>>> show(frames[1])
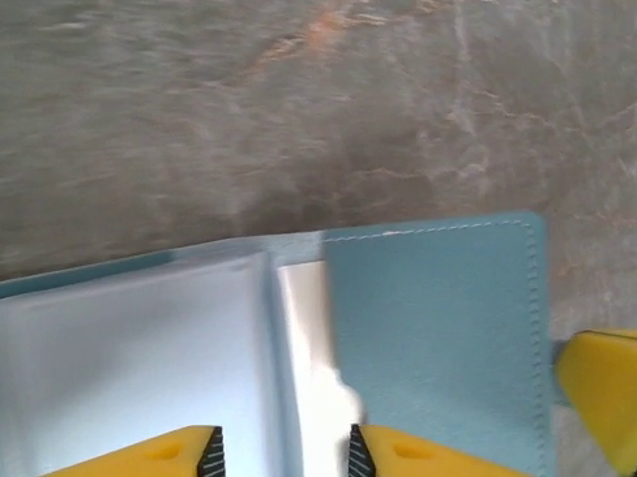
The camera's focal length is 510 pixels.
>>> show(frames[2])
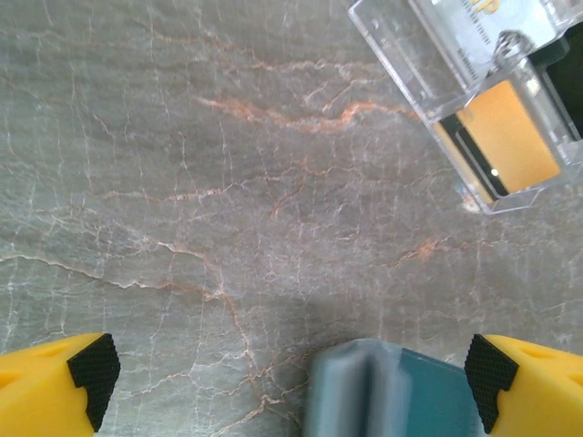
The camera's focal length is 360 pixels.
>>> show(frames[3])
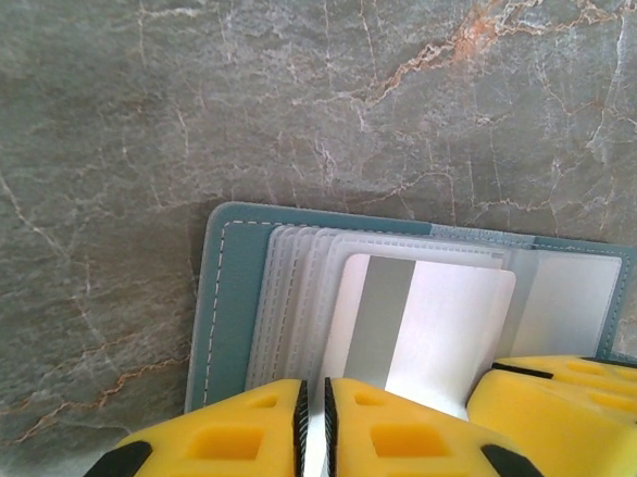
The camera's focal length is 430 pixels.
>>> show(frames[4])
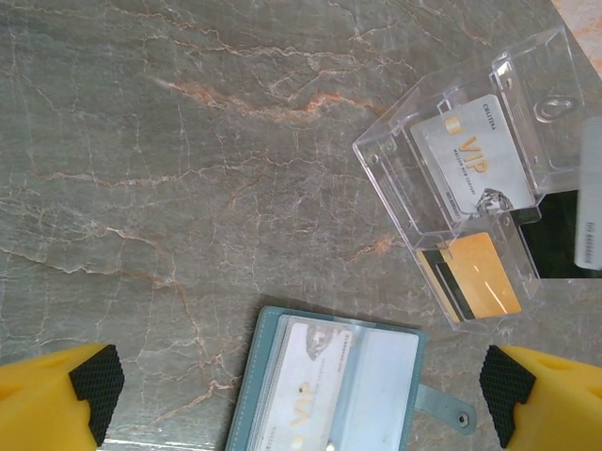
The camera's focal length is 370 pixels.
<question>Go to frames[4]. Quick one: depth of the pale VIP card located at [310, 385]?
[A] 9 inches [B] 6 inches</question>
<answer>[A]</answer>
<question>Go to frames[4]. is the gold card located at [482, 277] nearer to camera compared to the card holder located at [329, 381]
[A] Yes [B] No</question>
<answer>[B]</answer>
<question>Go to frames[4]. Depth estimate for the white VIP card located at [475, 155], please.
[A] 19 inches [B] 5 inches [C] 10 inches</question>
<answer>[C]</answer>
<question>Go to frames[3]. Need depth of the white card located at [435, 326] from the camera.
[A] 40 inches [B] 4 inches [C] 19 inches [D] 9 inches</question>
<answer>[B]</answer>
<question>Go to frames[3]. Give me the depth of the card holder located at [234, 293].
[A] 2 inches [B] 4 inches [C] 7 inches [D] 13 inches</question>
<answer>[B]</answer>
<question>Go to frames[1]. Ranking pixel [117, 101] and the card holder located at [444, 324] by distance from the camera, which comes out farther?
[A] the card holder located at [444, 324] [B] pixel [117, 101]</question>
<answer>[A]</answer>
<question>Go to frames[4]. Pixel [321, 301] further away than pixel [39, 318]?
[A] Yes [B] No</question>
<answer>[A]</answer>
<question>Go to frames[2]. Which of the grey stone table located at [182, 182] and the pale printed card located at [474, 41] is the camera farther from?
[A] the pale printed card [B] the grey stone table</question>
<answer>[A]</answer>
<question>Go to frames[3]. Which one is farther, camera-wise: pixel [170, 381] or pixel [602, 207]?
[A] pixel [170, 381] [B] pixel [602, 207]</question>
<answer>[B]</answer>
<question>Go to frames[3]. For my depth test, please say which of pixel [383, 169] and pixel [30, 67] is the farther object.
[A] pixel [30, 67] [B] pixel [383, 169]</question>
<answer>[B]</answer>
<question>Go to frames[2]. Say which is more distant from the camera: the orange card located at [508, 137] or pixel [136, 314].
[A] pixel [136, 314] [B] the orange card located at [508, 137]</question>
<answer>[B]</answer>
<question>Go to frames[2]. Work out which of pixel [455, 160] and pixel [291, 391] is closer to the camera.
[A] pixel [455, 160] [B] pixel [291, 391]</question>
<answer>[B]</answer>
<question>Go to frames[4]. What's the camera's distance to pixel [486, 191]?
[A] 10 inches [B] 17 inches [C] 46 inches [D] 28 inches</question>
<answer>[A]</answer>
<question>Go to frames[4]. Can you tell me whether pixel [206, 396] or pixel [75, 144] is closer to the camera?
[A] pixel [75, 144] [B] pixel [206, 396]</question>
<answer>[A]</answer>
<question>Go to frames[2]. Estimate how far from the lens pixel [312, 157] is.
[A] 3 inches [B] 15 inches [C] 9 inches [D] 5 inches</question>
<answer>[C]</answer>
